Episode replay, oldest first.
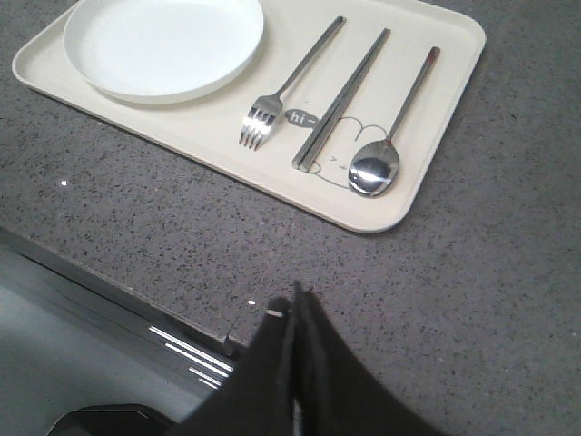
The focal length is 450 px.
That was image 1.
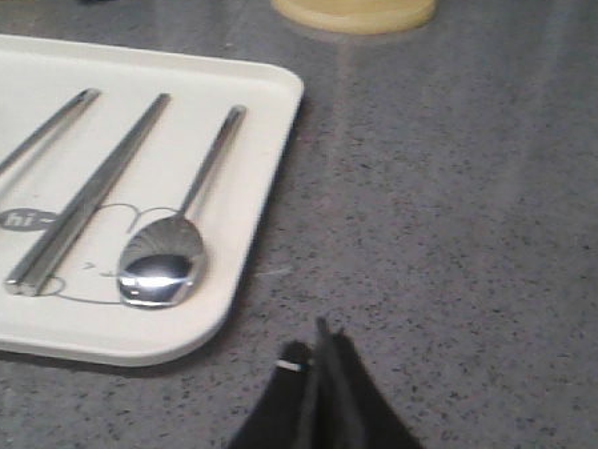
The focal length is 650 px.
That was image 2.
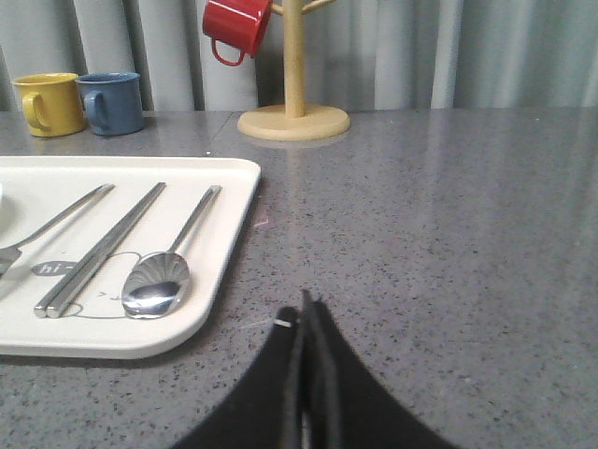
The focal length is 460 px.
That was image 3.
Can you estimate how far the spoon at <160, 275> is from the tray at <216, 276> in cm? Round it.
~3 cm

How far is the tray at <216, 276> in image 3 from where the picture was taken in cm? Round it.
~26 cm

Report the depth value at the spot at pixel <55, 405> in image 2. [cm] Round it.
~24 cm

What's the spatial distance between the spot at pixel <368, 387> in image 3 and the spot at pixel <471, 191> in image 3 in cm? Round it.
~36 cm

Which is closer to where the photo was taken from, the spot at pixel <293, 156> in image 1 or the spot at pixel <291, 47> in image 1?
the spot at pixel <293, 156> in image 1

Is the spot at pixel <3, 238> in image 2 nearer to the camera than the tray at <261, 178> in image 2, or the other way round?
the spot at pixel <3, 238> in image 2

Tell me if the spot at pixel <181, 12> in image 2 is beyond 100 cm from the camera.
no

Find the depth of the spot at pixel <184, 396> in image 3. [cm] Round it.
~20 cm

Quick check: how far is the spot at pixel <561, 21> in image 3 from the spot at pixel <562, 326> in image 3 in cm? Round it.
~56 cm

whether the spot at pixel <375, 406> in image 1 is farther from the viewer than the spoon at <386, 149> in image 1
no

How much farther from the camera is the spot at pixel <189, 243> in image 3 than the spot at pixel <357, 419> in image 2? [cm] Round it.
24 cm

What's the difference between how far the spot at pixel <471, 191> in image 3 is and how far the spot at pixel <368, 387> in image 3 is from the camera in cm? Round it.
~33 cm

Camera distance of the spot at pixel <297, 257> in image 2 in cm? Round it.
~31 cm

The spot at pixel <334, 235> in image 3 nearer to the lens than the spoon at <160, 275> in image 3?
no

